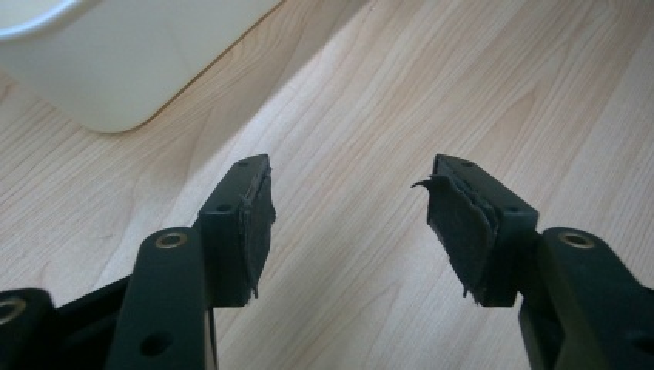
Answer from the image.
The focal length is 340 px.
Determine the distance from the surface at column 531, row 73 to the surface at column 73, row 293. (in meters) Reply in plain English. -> 0.274 meters
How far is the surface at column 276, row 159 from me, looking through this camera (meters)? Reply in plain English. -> 0.176 meters, roughly.
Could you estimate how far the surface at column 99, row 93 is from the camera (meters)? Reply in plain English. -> Around 0.147 meters.
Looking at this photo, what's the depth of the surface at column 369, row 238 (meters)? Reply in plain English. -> The surface at column 369, row 238 sits about 0.164 meters away.
